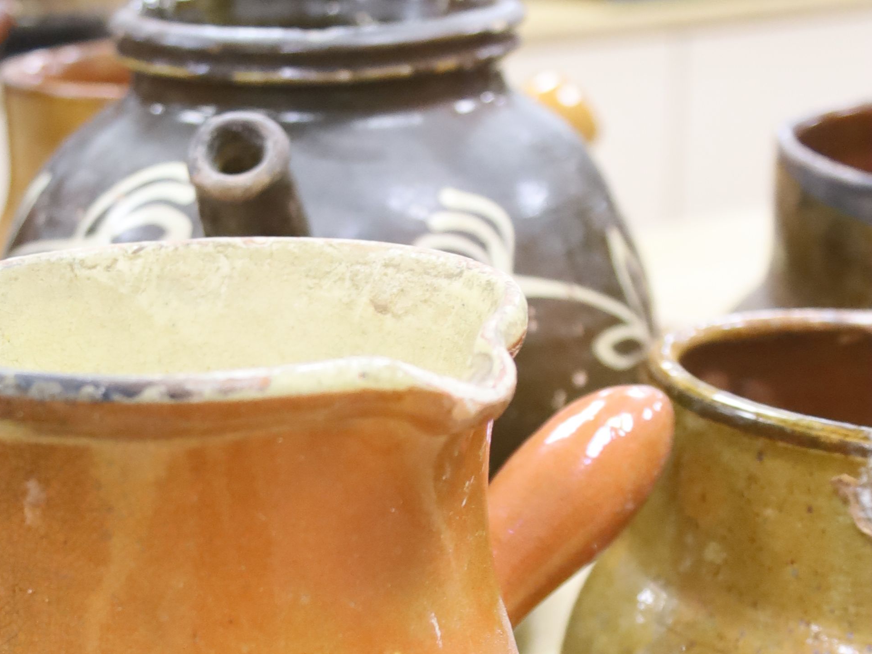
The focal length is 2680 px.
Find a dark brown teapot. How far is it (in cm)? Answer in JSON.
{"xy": [358, 157], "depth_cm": 74.0}
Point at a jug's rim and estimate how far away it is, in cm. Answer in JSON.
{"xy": [210, 389], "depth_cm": 50.7}
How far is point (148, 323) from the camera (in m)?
0.61
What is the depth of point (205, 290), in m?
0.61
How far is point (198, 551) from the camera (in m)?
0.53
